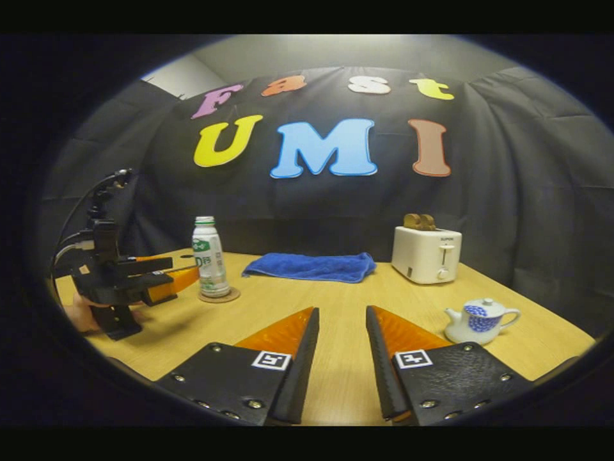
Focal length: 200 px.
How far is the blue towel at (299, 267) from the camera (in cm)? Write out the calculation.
Real size ≈ 33.0 cm
Edge pixels: (246, 267), (375, 267)
Size in pixels = 375 - 246 = 129 px
Depth = focal length · real size / size in pixels = 200 · 33.0 / 129 = 51.2 cm
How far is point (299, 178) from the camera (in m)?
0.624
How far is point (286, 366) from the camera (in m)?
0.062
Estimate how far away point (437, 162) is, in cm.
55.6
